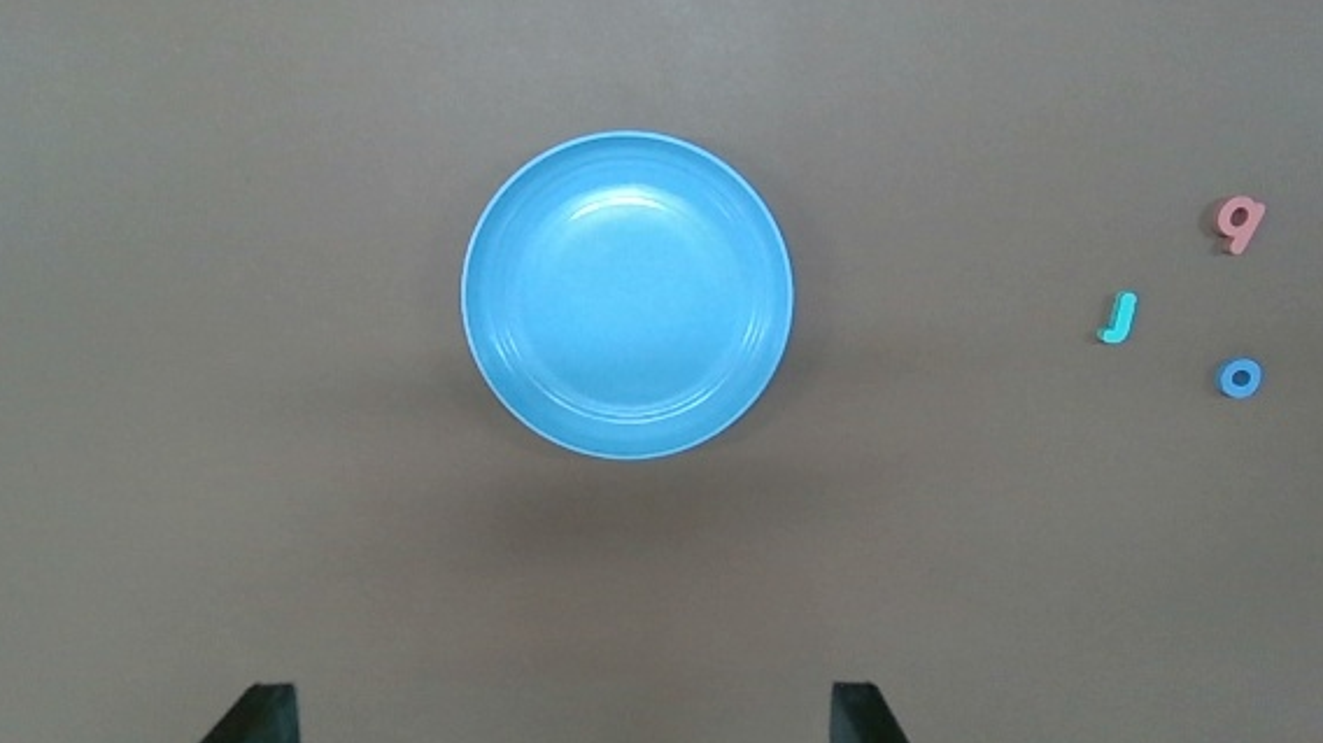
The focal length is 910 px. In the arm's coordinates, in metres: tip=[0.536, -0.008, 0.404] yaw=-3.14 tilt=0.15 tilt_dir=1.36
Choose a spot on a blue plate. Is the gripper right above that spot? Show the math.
Blue plate: at (625, 276)
Where the gripper would land: (628, 307)
Gap right in the picture ≈ -0.002 m
Gap up in the picture ≈ 0.019 m
Picture right, in the arm's axes = (cos(yaw), sin(yaw)) = (cos(-3.14), sin(-3.14)) = (-1.000, -0.002)
Picture up, in the arm's axes = (-sin(yaw), cos(yaw)) = (0.002, -1.000)
Move = gap right * picture right + gap up * picture up = -0.002 * (-1.000, -0.002) + 0.019 * (0.002, -1.000) = (0.002, -0.019) m
Target = tip + move = (0.536, -0.008) + (0.002, -0.019) = (0.538, -0.027) m
Length of the move = sqrt(0.002^2 + (-0.019)^2) = 0.019 m
Lined up (within 0.02 m)? 0.019 < 0.02, so yes
